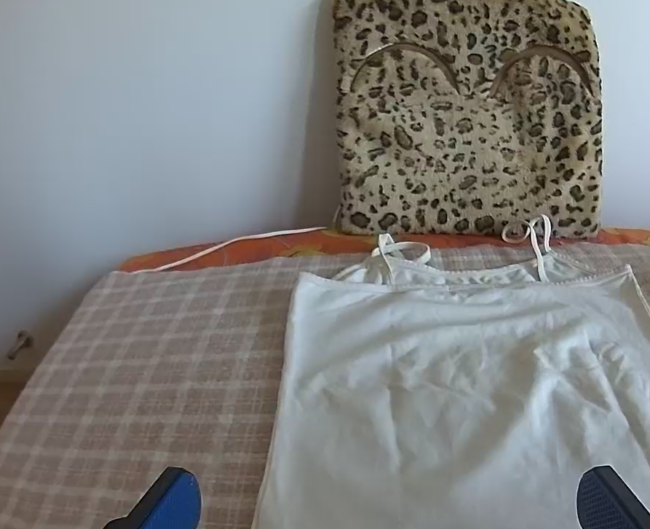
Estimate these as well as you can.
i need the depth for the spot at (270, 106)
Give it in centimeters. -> Its depth is about 64.5 centimeters.
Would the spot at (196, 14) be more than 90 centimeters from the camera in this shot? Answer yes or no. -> no
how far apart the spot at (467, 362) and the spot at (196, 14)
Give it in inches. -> About 23.9 inches, straight-line.
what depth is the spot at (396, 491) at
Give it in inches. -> 10.1 inches.
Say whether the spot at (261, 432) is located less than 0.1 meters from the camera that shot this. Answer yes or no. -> no
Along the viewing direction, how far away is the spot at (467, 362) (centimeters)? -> The spot at (467, 362) sits about 35.3 centimeters away.
